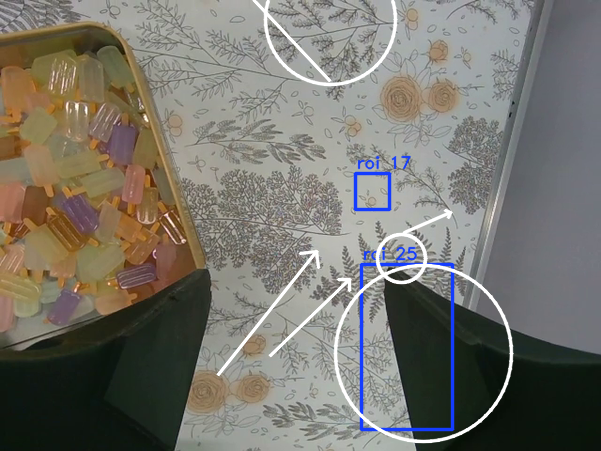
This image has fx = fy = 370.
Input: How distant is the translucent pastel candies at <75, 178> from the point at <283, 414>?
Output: 0.256 m or so.
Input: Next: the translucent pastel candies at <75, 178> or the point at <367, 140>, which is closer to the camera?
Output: The translucent pastel candies at <75, 178>, it seems.
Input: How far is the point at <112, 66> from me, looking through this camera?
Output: About 0.245 m from the camera.
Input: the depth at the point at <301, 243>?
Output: Roughly 0.315 m.
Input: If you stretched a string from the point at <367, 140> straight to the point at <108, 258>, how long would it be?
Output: Approximately 0.226 m.
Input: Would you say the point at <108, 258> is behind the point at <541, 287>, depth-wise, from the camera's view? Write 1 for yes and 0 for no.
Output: 0
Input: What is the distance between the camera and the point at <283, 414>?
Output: Maybe 0.329 m.
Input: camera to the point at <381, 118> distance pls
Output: Maybe 0.319 m.
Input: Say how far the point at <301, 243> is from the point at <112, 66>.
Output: About 0.189 m apart.
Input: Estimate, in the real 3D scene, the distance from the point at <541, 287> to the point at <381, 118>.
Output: Approximately 0.208 m.
